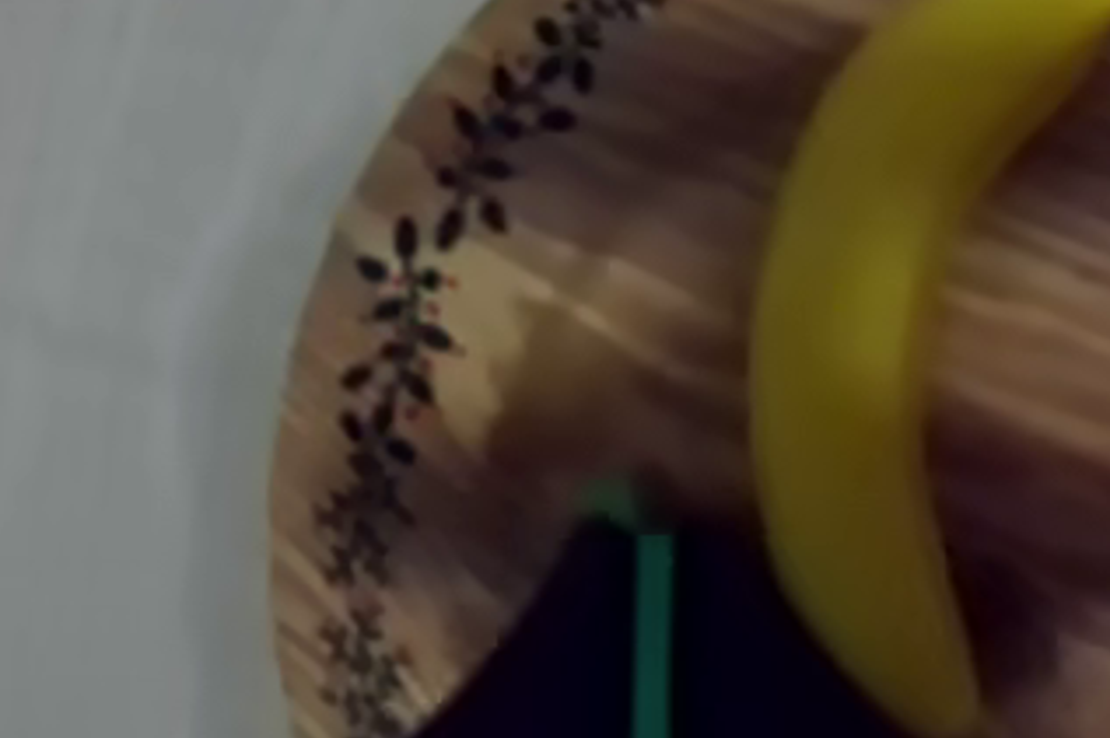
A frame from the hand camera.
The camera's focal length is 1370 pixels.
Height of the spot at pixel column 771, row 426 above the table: 3 cm.
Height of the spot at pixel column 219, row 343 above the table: 0 cm.
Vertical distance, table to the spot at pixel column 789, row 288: 4 cm.
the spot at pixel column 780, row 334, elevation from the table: 4 cm.
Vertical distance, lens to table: 26 cm.
